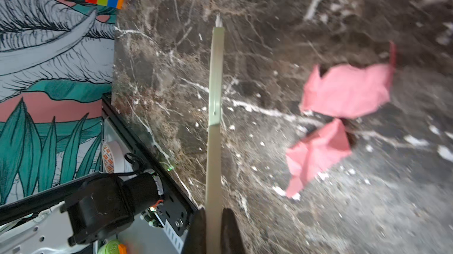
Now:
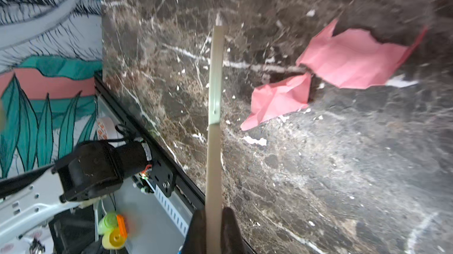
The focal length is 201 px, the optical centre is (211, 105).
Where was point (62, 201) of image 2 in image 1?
[71, 244]
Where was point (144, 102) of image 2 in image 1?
[157, 133]
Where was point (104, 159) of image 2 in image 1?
[116, 195]
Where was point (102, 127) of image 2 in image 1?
[108, 152]
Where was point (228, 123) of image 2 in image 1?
[254, 169]
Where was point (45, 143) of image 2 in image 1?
[48, 167]
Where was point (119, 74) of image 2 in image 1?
[130, 100]
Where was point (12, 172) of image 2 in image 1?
[11, 198]
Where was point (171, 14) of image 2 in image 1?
[193, 50]
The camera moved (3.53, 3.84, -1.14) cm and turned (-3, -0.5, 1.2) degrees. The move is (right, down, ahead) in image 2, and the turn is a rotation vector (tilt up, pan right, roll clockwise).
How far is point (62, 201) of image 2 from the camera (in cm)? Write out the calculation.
Same point in image 1: (71, 244)
Lens distortion: small, but non-square pixels can throw off triangulation
Depth ≈ 31.1 cm
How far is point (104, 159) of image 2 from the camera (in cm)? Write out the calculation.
Same point in image 1: (116, 195)
Lens distortion: small, but non-square pixels can throw off triangulation
Depth ≈ 34.3 cm
